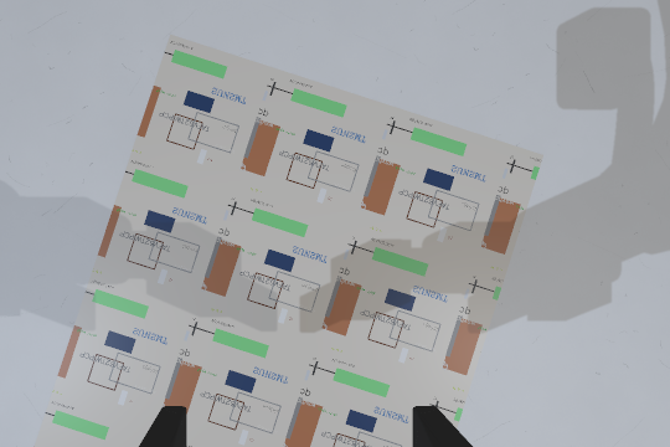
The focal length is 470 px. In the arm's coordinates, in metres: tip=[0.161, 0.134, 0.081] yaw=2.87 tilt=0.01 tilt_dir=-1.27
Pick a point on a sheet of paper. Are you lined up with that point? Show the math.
Sheet of paper: pixel (288, 266)
Spot straight below the gripper: (290, 360)
Error right in the image: about -0.001 m
Error up in the image: about 0.049 m
Image right, in the arm's axes = (cos(yaw), sin(yaw)) = (cos(2.87), sin(2.87)) = (-0.963, 0.268)
Image up, in the arm's axes = (-sin(yaw), cos(yaw)) = (-0.268, -0.963)
Move = error right * image right + error up * image up = -0.001 * (-0.963, 0.268) + 0.049 * (-0.268, -0.963) = (-0.012, -0.047) m
Goal = tip + move = (0.161, 0.134) + (-0.012, -0.047) = (0.149, 0.087) m
Length of the move = sqrt((-0.012)^2 + (-0.047)^2) = 0.049 m
Lined up (within 0.02 m)? 0.049 >= 0.02, so no
